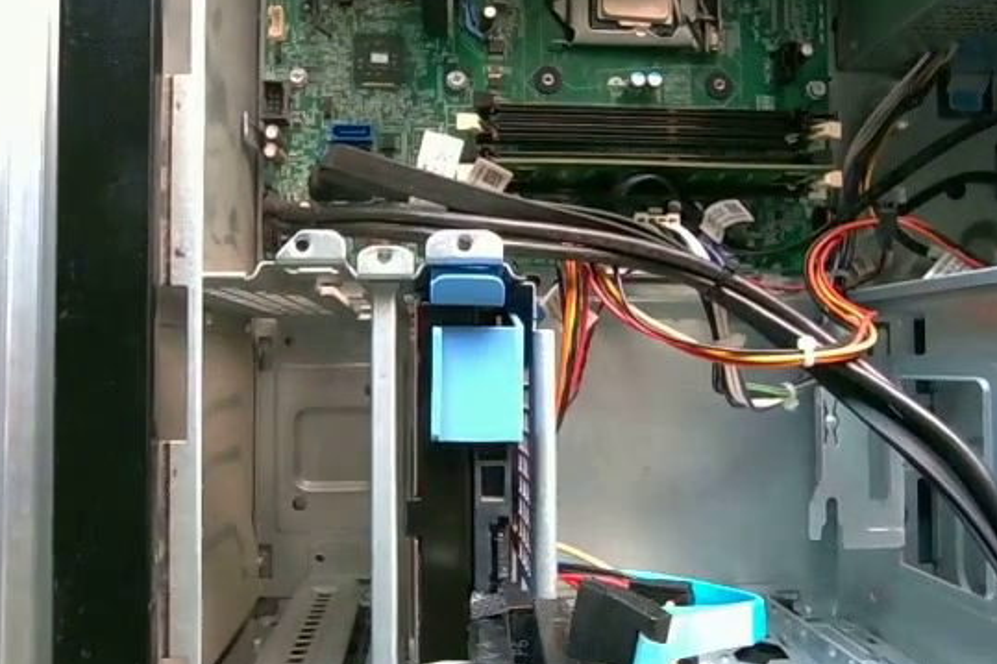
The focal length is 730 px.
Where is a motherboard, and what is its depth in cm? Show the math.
Location: (603, 37)
Edges: (265, 68), (827, 68)
Apparent size = 827 - 265 = 562 px
True size ≈ 24.3 cm
Distance from the camera = focal length * true size / apparent size = 730 * 24.3 / 562 = 31.6 cm
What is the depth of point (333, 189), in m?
0.268
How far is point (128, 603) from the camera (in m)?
0.141
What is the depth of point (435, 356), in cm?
16.3
